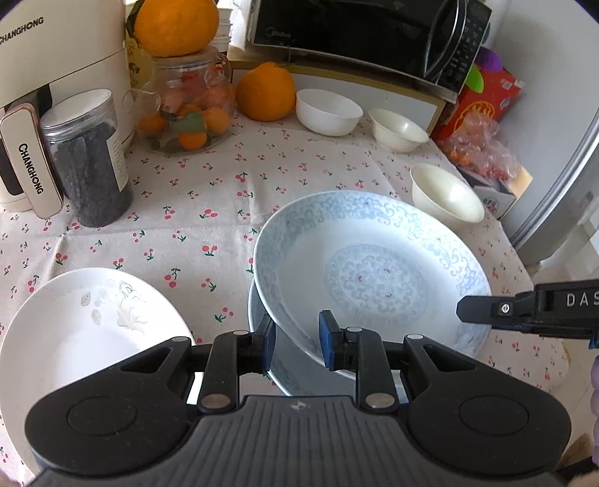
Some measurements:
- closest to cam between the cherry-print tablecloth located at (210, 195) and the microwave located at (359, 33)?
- the cherry-print tablecloth
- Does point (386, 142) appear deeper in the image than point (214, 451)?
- yes
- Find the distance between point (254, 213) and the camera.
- approx. 0.245 m
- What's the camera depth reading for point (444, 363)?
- approx. 0.079 m
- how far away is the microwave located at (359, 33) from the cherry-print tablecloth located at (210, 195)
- approx. 0.335 m
